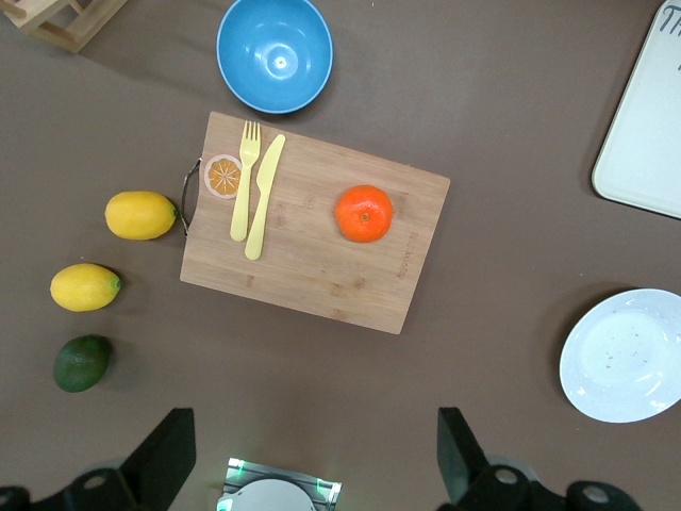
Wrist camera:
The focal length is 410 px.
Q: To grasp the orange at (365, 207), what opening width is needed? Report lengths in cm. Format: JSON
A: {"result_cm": 7.1}
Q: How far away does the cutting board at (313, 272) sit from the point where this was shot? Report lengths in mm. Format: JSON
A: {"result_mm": 589}
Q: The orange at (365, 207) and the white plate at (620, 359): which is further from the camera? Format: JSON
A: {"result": "white plate"}
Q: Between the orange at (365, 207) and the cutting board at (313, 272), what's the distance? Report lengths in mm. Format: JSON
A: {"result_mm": 135}
